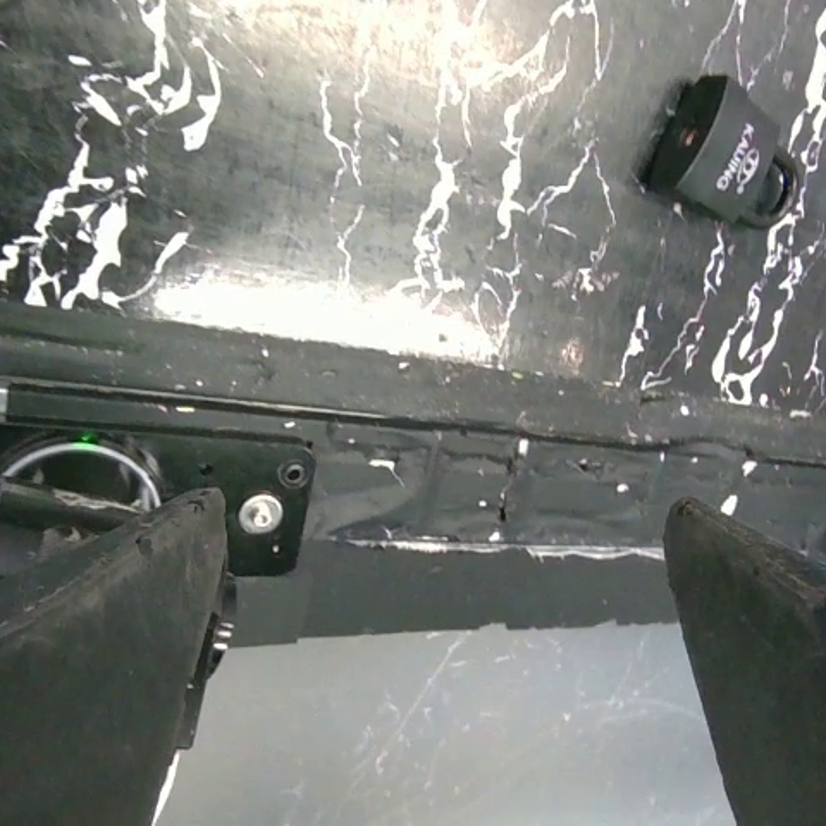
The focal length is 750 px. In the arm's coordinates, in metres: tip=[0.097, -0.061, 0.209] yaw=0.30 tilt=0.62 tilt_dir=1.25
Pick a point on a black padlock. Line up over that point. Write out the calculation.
Black padlock: at (721, 167)
Going straight down, the gripper lands at: (268, 300)
Error right in the picture ≈ 0.212 m
Error up in the picture ≈ 0.052 m
Picture right, in the arm's axes = (cos(yaw), sin(yaw)) = (cos(0.30), sin(0.30)) = (0.955, 0.296)
Picture up, in the arm's axes = (-sin(yaw), cos(yaw)) = (-0.296, 0.955)
Move = error right × picture right + error up × picture up = 0.212 × (0.955, 0.296) + 0.052 × (-0.296, 0.955) = (0.187, 0.112) m
Target = tip + move = (0.097, -0.061) + (0.187, 0.112) = (0.284, 0.051) m
Length of the move = √(0.187² + 0.112²) = 0.218 m
Already lined up (within 0.02 m)? 0.218 ≥ 0.02, so no
